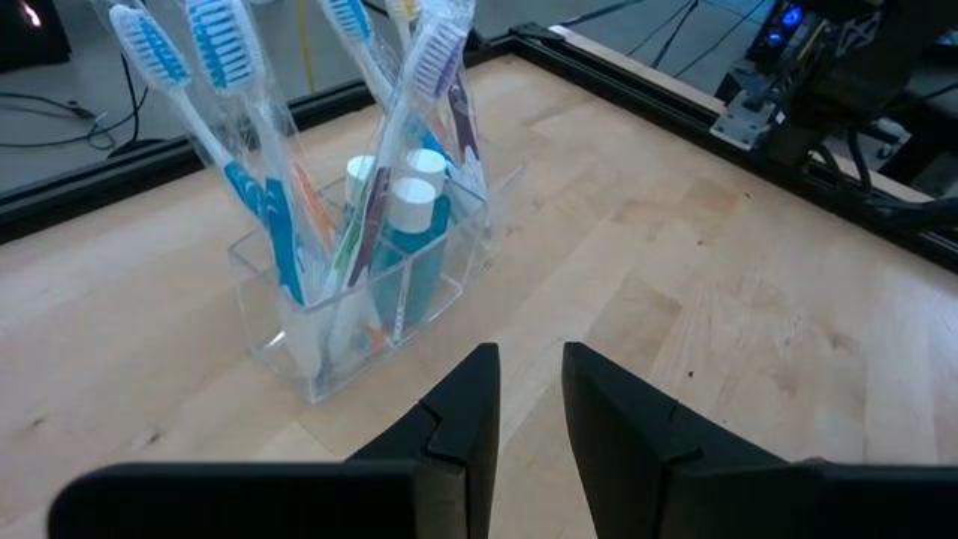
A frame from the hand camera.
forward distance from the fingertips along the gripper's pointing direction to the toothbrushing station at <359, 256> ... 12.0 centimeters.
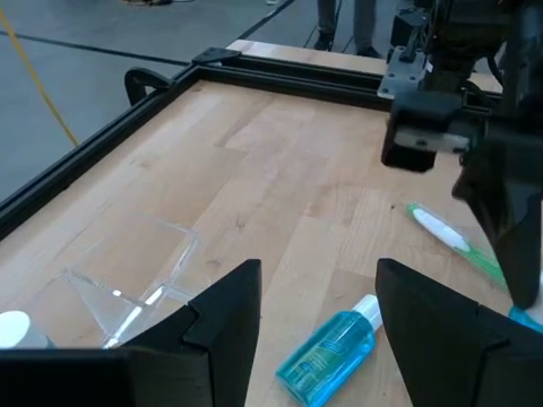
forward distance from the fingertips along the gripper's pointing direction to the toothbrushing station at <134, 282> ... 16.7 centimeters.
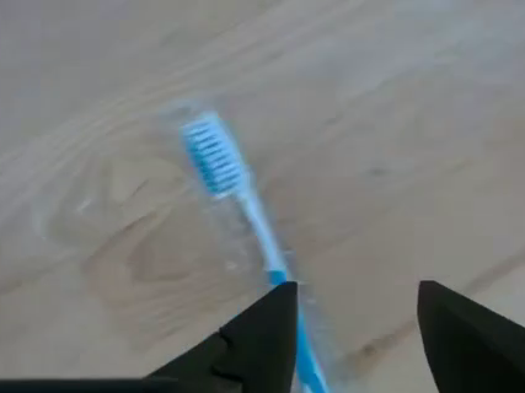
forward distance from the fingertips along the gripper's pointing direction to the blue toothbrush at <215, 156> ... 5.8 centimeters.
